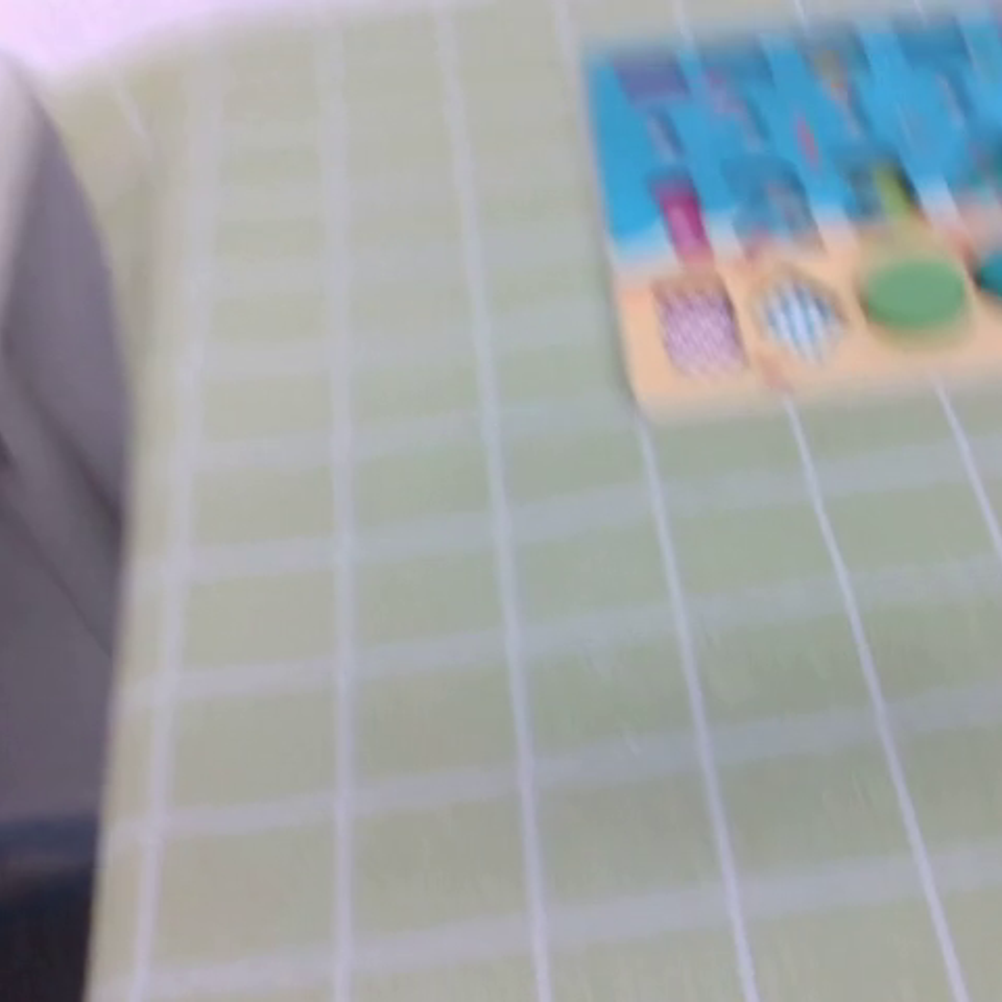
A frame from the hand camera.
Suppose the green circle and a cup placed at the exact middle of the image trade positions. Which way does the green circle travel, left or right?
left
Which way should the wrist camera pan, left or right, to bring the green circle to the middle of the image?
right
